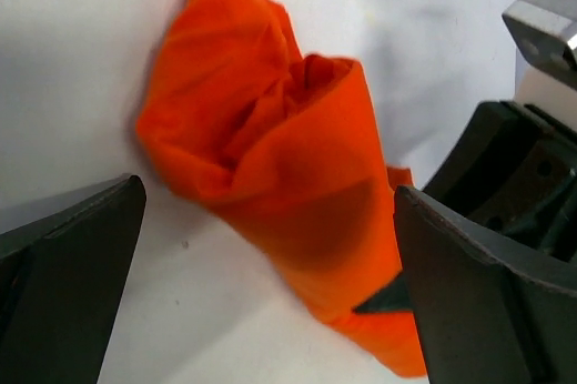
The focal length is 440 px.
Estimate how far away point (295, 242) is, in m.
0.159
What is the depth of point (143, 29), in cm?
15.2
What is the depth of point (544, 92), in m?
0.217
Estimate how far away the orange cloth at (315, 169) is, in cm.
16.5
